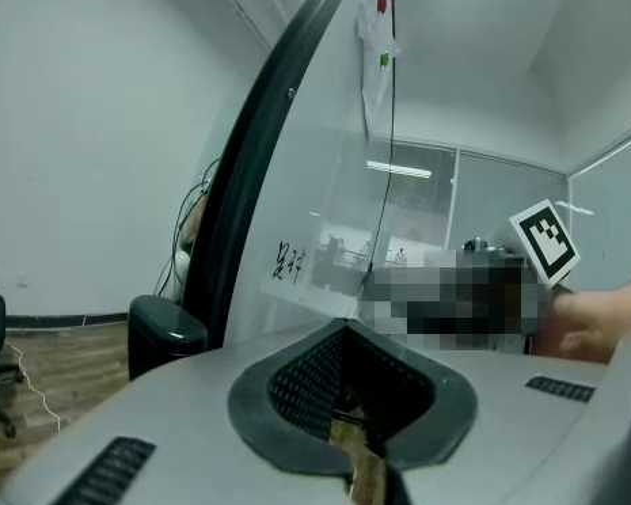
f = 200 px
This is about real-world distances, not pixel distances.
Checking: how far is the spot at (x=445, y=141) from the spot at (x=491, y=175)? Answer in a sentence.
It's about 0.56 m.
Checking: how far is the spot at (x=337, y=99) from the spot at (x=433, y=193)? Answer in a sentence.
It's about 1.87 m.
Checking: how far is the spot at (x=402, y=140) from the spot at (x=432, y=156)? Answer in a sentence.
It's about 0.35 m.
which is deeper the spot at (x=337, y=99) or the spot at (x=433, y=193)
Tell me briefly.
Probably the spot at (x=433, y=193).
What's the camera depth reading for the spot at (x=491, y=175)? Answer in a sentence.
It's about 1.40 m away.
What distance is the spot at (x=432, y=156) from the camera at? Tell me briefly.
1.62 m from the camera.
